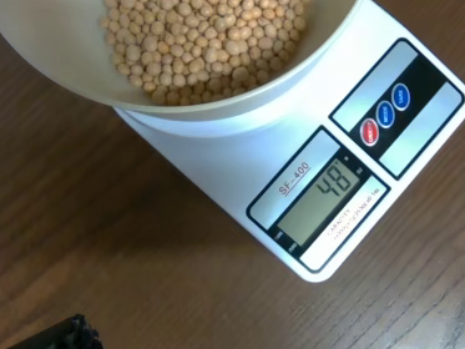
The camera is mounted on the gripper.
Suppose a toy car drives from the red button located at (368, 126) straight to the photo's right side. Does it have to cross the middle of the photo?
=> No.
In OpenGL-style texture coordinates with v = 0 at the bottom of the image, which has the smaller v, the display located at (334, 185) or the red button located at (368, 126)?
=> The display.
